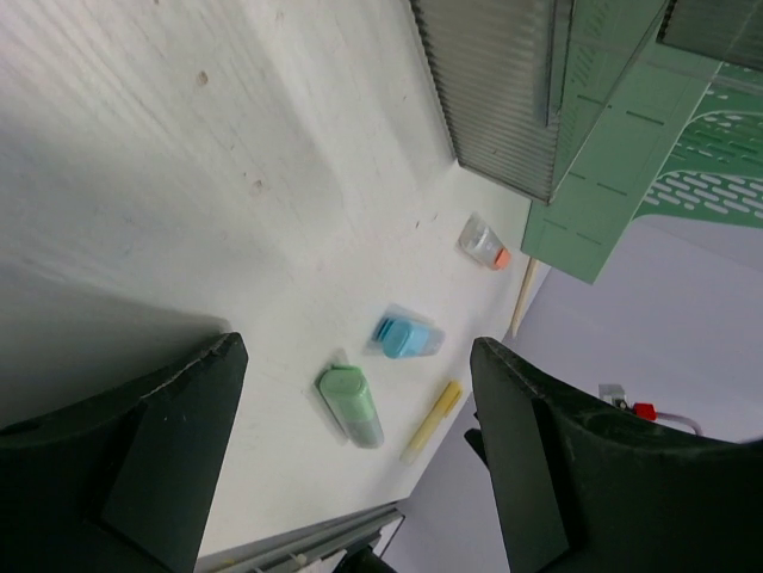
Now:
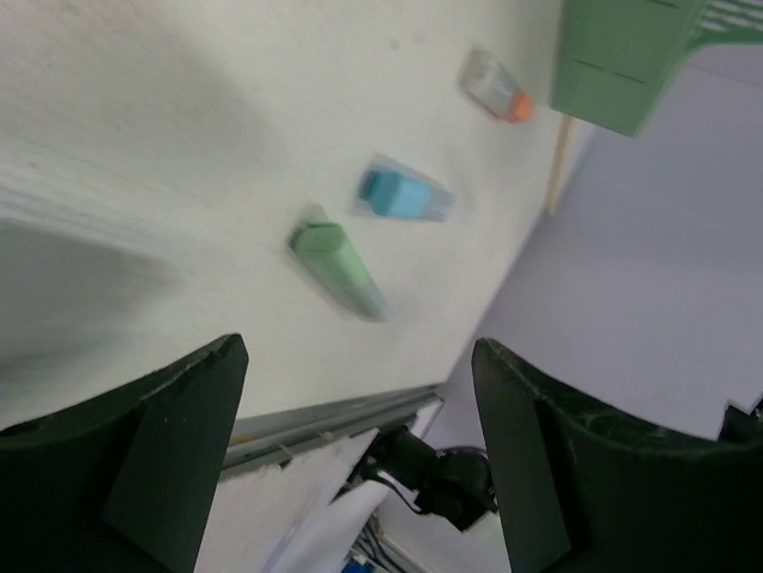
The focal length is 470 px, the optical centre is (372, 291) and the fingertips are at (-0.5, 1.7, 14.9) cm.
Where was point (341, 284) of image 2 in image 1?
[349, 417]
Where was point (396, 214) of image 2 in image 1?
[402, 356]
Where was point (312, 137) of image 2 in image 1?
[349, 297]
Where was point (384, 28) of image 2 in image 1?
[413, 213]
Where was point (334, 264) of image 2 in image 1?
[349, 401]
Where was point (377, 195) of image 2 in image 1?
[388, 338]
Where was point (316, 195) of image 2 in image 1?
[342, 341]
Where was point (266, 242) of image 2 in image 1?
[298, 384]
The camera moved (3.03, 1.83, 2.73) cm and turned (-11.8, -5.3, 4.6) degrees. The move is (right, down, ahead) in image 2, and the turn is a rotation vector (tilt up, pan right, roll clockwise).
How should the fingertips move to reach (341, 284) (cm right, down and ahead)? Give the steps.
Match in image 1: (349, 417)
Lens distortion: small
With the camera's turn undone = (349, 417) rotated by (11.8, 5.3, -4.6) degrees = (399, 317)
Disparity in x = 399 - 341 = 58 px
Pixels from centre = 399 - 372 = 27 px
Depth = (focal length * move right - pixels from centre * move ahead) / disparity = (470 * 3.03 - 27 * 2.73) / 58 = (1424.1 - 73.71) / 58 = 1350.39 / 58 = 23.3 cm
Right of the camera = (x - centre x) * depth / focal length = (341 - 372) * 23.3 / 470 = -1.5 cm
Down from the camera = (y - centre y) * depth / focal length = (284 - 291) * 23.3 / 470 = -0.3 cm
From the fingertips = (right, down, depth) - fingertips = (-1.5, -0.3, 23.3) - (-0.5, 1.7, 14.9) = (-1.0, -2.0, 8.4) cm
Between the fingers? no
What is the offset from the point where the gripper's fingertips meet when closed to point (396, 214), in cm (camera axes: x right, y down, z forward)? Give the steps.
Match in image 1: (402, 356)
Lens distortion: small
With the camera's turn undone = (402, 356) rotated by (11.8, 5.3, -4.6) degrees = (447, 255)
Disparity in x = 447 - 396 = 51 px
Pixels from centre = 447 - 372 = 75 px
Depth = (focal length * move right - pixels from centre * move ahead) / disparity = (470 * 3.03 - 75 * 2.73) / 51 = (1424.1 - 204.75) / 51 = 1219.35 / 51 = 23.9 cm
Right of the camera = (x - centre x) * depth / focal length = (396 - 372) * 23.9 / 470 = 1.2 cm
Down from the camera = (y - centre y) * depth / focal length = (214 - 291) * 23.9 / 470 = -3.9 cm
From the fingertips = (right, down, depth) - fingertips = (1.2, -3.9, 23.9) - (-0.5, 1.7, 14.9) = (1.7, -5.6, 9.0) cm
Between the fingers? no
